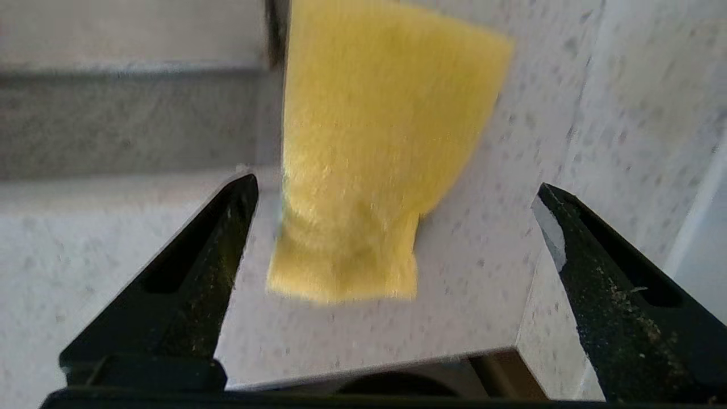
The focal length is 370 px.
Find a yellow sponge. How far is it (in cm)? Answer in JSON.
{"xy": [368, 158], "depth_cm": 10.3}
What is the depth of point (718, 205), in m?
0.130
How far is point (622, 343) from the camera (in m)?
0.073
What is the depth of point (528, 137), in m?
0.137
